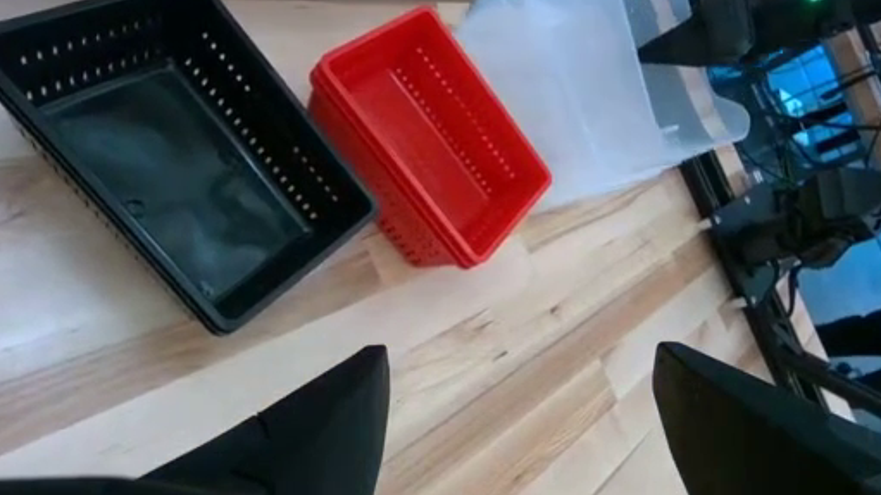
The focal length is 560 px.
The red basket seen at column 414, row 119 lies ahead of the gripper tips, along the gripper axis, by 0.35 m.
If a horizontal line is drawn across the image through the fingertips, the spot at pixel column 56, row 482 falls below it.
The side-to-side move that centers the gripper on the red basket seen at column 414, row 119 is 0.05 m to the left.
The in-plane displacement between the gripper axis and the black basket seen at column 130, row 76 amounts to 0.20 m to the left and 0.05 m up.
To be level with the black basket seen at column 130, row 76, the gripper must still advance 0.24 m.
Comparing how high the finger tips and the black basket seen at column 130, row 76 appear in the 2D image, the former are lower.
